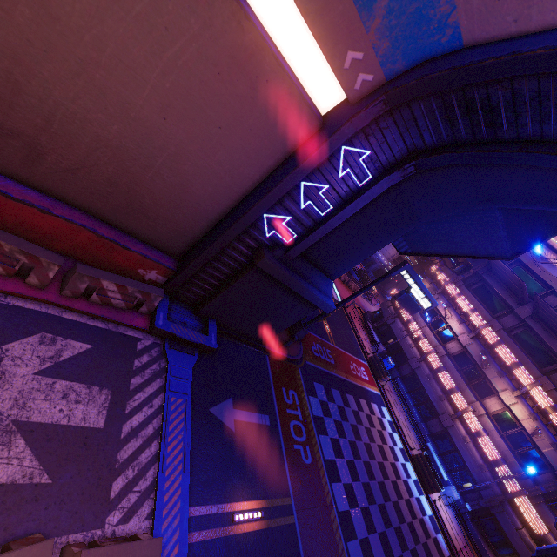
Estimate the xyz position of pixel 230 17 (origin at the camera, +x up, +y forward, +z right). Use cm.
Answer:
(514, 549, -95)

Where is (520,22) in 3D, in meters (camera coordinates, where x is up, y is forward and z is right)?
(4.06, 4.41, 3.82)

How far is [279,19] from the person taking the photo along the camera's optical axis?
5.93 m

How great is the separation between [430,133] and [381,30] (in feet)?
8.68

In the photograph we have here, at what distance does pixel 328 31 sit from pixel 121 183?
19.8 ft

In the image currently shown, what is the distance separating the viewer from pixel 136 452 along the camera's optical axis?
669cm

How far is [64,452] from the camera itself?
224 inches

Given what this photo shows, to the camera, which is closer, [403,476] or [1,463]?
[1,463]

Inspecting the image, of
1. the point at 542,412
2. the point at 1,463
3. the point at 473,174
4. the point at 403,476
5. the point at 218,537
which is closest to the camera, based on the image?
the point at 1,463

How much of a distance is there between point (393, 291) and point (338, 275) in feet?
71.5

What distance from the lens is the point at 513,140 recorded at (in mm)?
6047

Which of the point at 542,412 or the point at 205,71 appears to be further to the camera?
the point at 542,412

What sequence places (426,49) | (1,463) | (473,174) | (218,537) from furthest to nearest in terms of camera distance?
(473,174) > (218,537) > (426,49) > (1,463)

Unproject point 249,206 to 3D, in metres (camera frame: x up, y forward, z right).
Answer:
(2.08, 8.06, -0.84)

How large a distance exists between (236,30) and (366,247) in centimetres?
741

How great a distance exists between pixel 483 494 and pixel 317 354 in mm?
15609

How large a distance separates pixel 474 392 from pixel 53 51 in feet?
97.6

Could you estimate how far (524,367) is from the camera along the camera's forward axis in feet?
68.2

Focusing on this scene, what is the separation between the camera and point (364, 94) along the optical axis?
263 inches

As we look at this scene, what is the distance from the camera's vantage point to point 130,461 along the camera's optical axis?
6488 mm

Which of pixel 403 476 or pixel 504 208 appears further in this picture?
pixel 403 476

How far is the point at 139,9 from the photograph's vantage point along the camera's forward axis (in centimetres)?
509

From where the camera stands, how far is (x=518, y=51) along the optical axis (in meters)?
4.45
